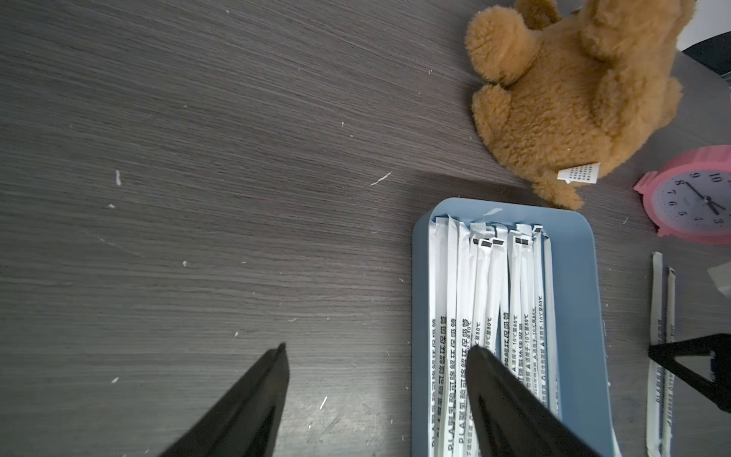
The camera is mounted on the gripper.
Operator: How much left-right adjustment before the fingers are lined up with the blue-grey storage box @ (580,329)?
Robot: Should be 205 mm to the right.
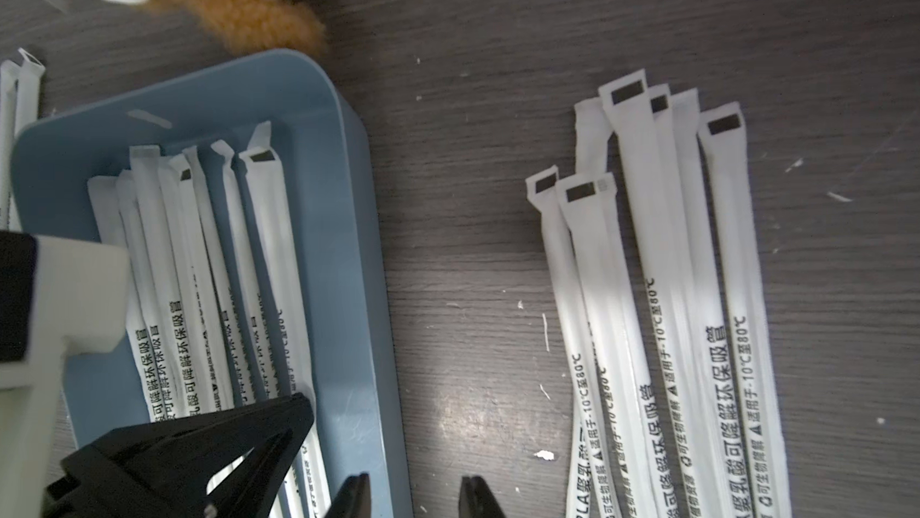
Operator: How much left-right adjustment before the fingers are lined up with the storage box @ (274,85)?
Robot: Should be 64 mm to the left.
